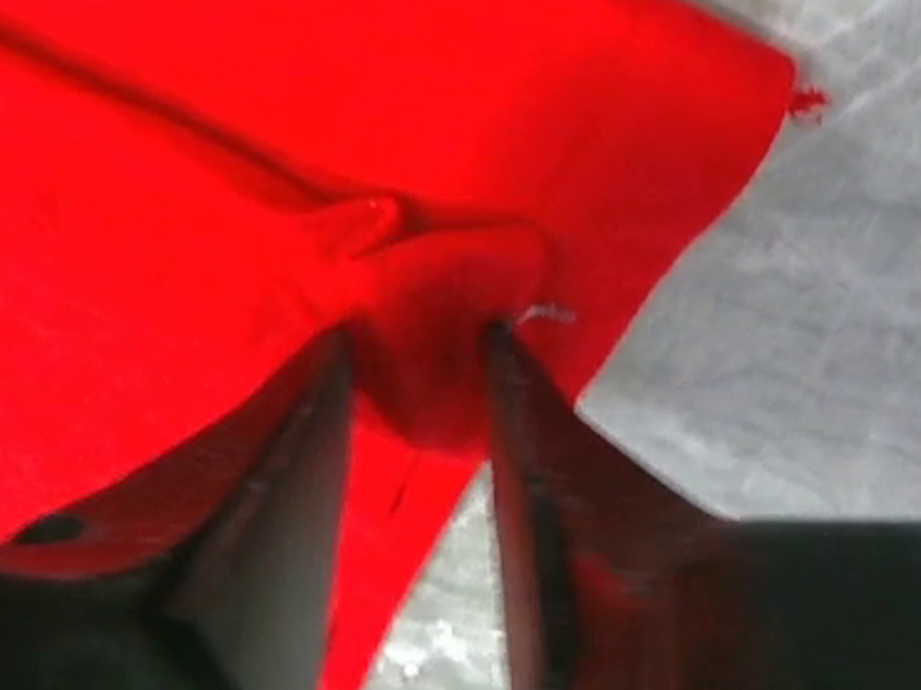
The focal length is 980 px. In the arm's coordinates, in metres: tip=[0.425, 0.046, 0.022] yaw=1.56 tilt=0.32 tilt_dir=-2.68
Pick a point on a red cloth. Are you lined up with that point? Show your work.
Red cloth: at (70, 80)
Where the gripper would land: (416, 352)
Offset right in the image: about -0.049 m
Offset up in the image: about 0.040 m
Image right, in the arm's axes = (cos(yaw), sin(yaw)) = (cos(1.56), sin(1.56)) = (0.011, 1.000)
Image up, in the arm's axes = (-sin(yaw), cos(yaw)) = (-1.000, 0.011)
Move = offset right * image right + offset up * image up = -0.049 * (0.011, 1.000) + 0.040 * (-1.000, 0.011) = (-0.041, -0.049) m
Target = tip + move = (0.425, 0.046) + (-0.041, -0.049) = (0.384, -0.003) m
Length of the move = sqrt((-0.041)^2 + (-0.049)^2) = 0.064 m
Lined up (within 0.02 m)? 0.064 >= 0.02, so no
